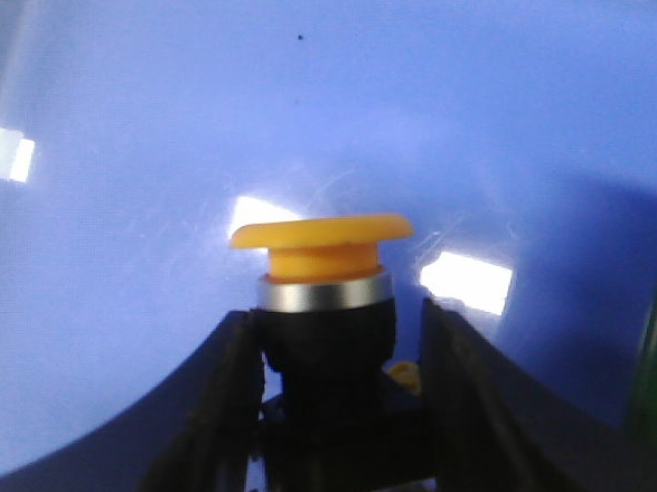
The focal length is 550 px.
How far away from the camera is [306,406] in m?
0.11

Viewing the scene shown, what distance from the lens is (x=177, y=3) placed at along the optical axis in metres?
0.17

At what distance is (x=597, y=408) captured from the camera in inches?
6.14

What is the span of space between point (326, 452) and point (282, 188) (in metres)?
0.09

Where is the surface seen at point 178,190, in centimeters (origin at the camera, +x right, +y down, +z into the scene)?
(-4.7, -1.7, 17.1)

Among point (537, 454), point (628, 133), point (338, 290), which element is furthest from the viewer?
point (628, 133)

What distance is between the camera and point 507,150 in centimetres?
16.1

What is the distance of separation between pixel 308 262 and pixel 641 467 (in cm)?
6.7

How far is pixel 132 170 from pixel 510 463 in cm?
14.0

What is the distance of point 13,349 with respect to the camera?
6.84 inches

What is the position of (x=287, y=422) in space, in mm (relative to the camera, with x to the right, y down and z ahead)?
(-8, 35, 111)

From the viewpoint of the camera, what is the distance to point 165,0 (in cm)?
17.2

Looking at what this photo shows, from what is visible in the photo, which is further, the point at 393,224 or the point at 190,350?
the point at 190,350

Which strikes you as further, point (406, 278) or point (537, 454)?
point (406, 278)

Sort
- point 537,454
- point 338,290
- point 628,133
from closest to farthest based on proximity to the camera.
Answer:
point 537,454 → point 338,290 → point 628,133

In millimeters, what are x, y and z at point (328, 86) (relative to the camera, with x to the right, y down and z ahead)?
(0, -49, 167)

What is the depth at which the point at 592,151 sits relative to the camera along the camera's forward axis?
0.519 feet

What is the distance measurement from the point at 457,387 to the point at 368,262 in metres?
0.03

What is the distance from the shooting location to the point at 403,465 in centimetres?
11.0

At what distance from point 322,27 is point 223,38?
31 mm

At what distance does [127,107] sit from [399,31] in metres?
0.09

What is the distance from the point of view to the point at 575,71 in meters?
0.16
